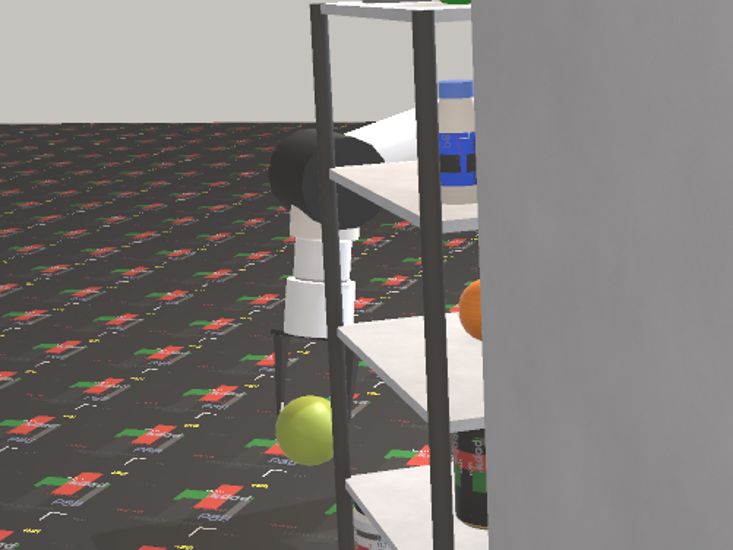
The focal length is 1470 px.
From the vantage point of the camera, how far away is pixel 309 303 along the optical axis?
5.541 feet

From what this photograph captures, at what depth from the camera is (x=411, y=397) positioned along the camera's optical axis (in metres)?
1.23

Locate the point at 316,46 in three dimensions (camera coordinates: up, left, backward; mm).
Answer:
(222, 48, -1416)

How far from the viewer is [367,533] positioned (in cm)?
156.8

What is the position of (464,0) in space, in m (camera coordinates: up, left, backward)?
(0.223, -0.080, -1.185)

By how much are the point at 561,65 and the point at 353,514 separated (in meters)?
1.23

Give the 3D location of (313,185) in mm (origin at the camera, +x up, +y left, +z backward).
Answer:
(101, 59, -1647)

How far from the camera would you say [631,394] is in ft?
1.25

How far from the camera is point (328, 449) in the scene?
1708 millimetres

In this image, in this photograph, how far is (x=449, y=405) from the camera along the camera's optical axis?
1.20 m

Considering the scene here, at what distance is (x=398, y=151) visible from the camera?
1.70 m

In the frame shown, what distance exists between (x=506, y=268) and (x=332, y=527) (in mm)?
1401

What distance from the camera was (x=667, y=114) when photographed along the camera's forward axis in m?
0.34

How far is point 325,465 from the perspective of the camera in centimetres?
206.2
